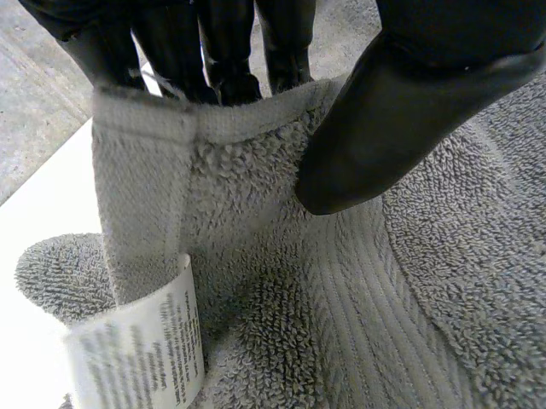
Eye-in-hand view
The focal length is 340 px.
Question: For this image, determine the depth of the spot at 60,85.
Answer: roughly 536 mm

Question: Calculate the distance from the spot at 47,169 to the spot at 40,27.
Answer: roughly 217 mm

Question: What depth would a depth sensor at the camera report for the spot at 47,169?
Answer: roughly 505 mm

